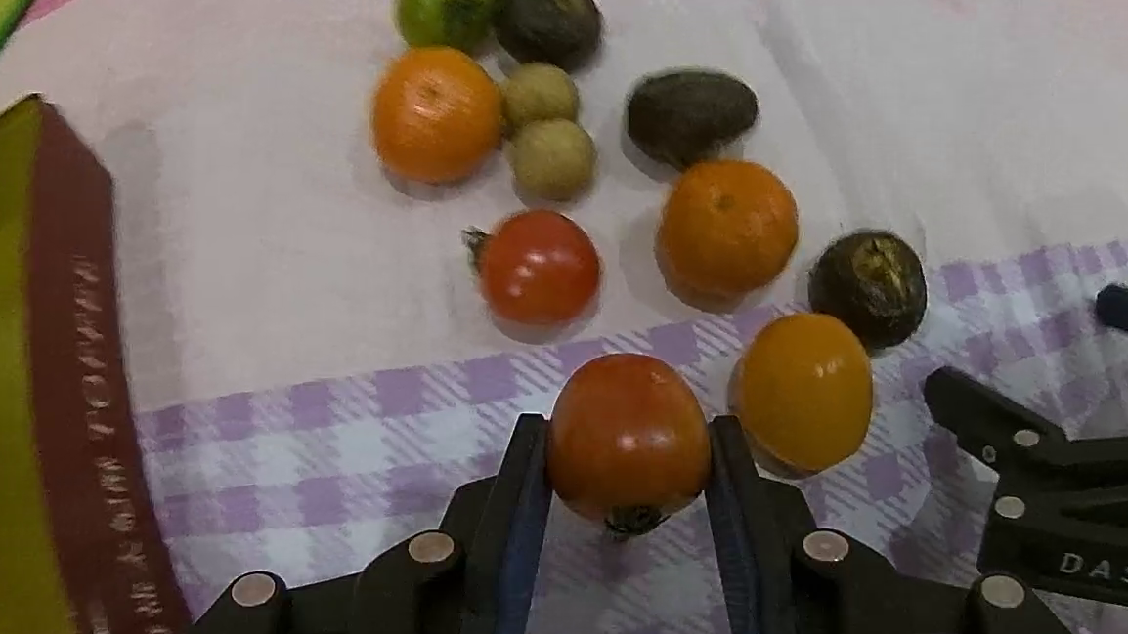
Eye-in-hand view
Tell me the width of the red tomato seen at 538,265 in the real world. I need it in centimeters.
roughly 3 cm

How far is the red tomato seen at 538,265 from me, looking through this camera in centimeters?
15 cm.

